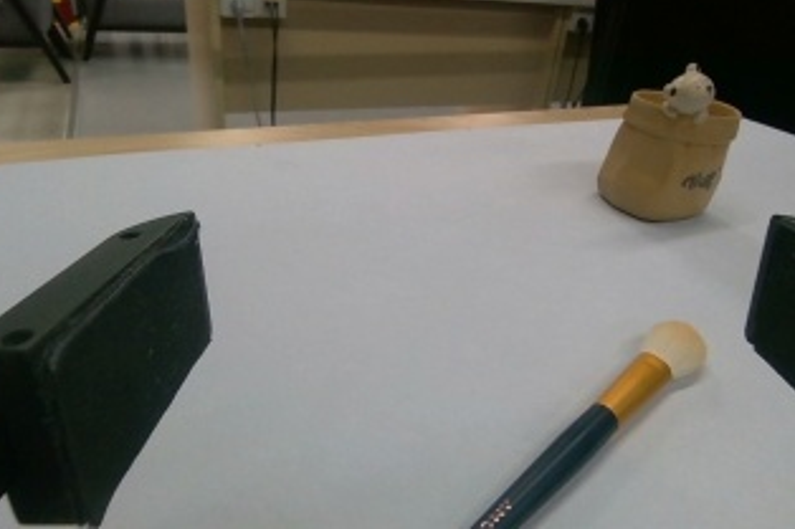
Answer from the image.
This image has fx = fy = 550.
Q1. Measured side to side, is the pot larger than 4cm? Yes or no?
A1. yes

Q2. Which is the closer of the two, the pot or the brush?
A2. the brush

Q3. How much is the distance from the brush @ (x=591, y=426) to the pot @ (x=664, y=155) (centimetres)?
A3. roughly 23.0cm

